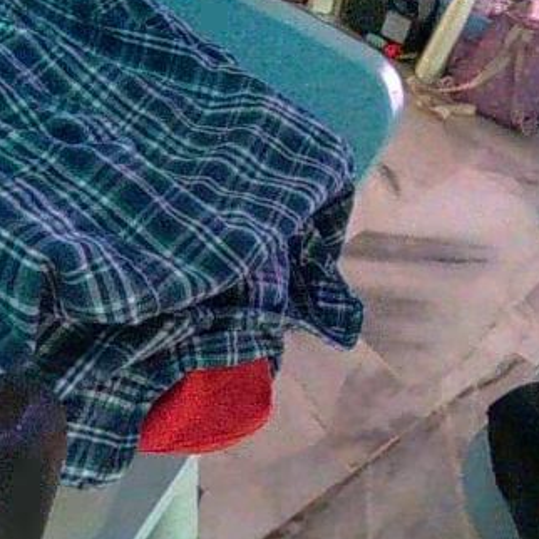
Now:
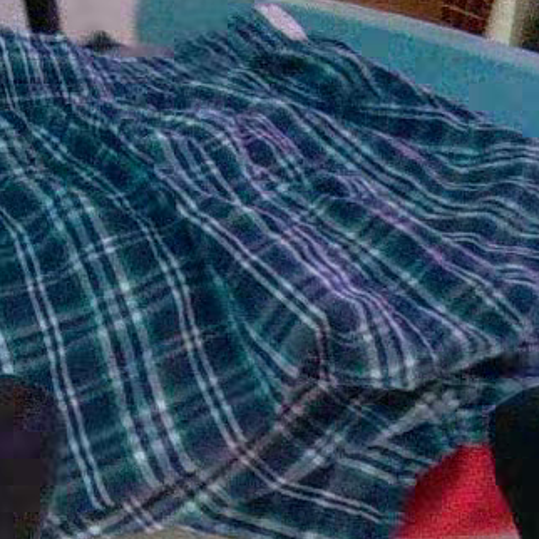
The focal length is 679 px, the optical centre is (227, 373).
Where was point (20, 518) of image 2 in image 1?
on the gripper
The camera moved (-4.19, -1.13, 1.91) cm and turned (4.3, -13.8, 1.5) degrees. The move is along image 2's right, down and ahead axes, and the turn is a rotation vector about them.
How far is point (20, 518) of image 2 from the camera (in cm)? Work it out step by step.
In image 1: it moves with the camera, so can't triangulate
Estimated depth ≈ 8.6 cm
